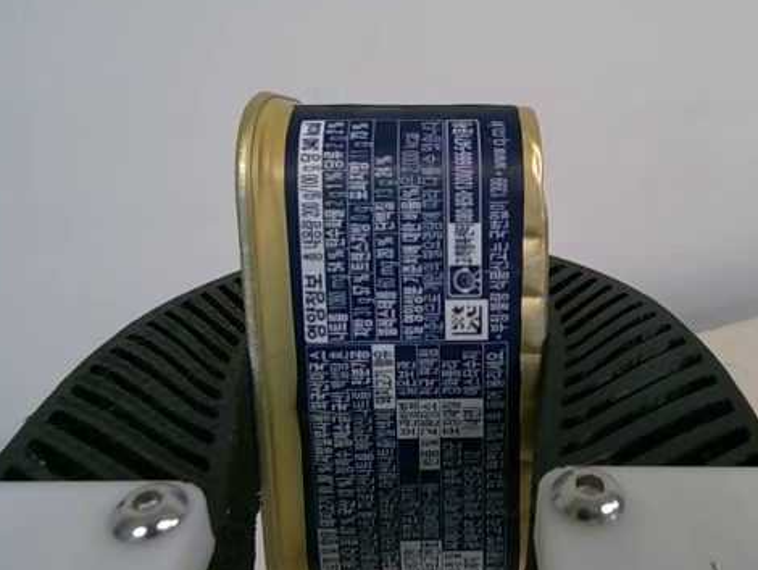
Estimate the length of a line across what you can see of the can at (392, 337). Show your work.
True size ≈ 4.7 cm
Edge pixels: (250, 349), (546, 326)
Size in the image = √((546 − 250)² + (349 − 326)²) = 297 px
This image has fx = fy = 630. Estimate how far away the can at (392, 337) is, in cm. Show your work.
Distance = focal length × true size / size in the image = 630 × 4.7 / 297 = 10.0 cm
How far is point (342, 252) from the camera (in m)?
0.096
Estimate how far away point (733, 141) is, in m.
0.567
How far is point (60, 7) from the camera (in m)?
0.350
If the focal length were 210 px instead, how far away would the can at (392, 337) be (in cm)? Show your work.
Distance = focal length × true size / size in the image = 210 × 4.7 / 297 = 3.3 cm
